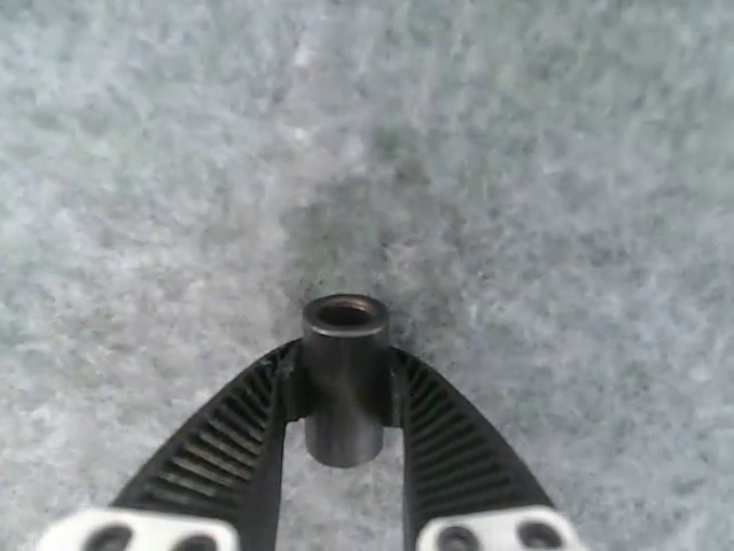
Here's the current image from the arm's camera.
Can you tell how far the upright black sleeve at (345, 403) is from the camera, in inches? 4.3 inches
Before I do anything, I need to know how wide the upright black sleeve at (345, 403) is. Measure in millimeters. 19 millimeters
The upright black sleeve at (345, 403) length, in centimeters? 3.9 centimeters
